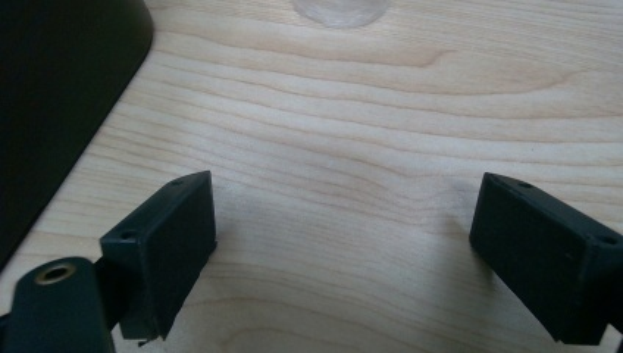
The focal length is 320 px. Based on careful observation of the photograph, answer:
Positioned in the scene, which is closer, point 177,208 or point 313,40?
point 177,208

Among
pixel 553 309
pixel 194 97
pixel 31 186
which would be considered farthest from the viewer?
pixel 194 97

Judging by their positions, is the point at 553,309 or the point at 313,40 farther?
the point at 313,40

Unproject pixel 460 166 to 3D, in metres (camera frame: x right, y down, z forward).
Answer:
(0.052, -0.003, 0.112)

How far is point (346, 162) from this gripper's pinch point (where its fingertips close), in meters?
0.012

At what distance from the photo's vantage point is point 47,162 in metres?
0.102

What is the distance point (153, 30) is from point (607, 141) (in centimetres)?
19.1

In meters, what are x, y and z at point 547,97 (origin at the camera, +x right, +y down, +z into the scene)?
(0.094, -0.031, 0.125)

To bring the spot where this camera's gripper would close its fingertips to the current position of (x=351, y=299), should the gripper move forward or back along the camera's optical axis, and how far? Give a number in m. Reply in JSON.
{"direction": "back", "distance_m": 0.020}

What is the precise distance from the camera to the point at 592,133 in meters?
0.117

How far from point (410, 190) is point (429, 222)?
0.040ft

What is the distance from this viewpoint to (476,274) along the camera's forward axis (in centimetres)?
9.5

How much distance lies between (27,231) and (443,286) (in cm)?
13.0

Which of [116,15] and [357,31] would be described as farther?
[357,31]

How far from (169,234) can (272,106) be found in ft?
0.237

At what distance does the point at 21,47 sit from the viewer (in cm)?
8.8

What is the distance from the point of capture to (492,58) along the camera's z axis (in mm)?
136

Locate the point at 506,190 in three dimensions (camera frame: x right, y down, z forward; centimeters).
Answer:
(4.7, 0.3, 7.6)

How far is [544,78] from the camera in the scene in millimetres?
130

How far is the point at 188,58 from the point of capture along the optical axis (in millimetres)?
138

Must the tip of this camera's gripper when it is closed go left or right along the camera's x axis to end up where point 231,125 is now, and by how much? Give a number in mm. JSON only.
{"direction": "left", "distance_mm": 39}

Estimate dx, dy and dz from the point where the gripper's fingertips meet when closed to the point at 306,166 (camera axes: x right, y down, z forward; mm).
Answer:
(-10, -10, 0)

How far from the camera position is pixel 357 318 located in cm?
9.0

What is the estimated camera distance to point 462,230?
101 mm

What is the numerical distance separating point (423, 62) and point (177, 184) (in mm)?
110

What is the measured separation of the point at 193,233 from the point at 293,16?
11.6cm

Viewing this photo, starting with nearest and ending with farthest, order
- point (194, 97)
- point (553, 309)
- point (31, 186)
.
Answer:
point (553, 309) → point (31, 186) → point (194, 97)
